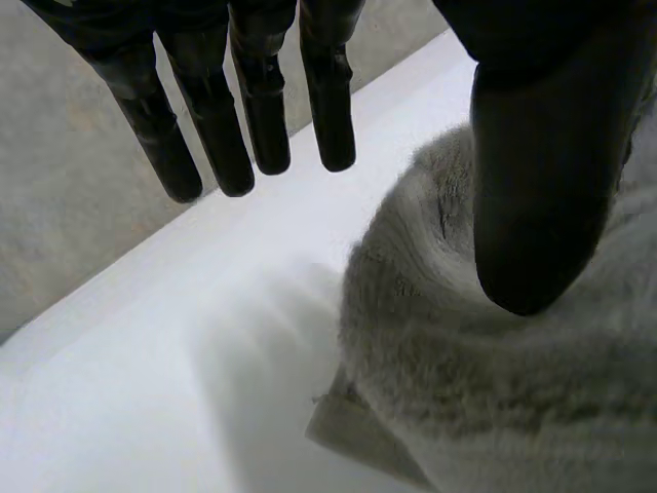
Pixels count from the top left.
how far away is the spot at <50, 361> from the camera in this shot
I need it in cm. 36.2 cm
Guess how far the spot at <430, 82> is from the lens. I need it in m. 0.500 m
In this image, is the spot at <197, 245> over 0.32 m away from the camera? yes
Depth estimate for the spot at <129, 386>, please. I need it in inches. 10.8 in
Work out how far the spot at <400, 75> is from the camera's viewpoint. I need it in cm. 58.3 cm
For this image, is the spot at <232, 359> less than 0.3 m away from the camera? yes
